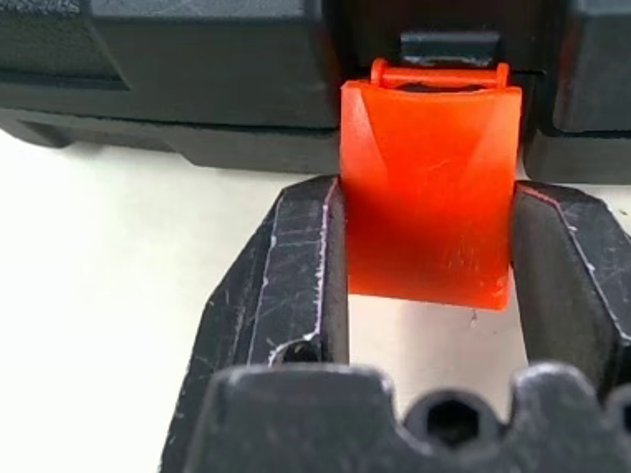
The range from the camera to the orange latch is 100 millimeters.
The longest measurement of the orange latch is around 38 millimeters.
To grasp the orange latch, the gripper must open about 27 millimeters.
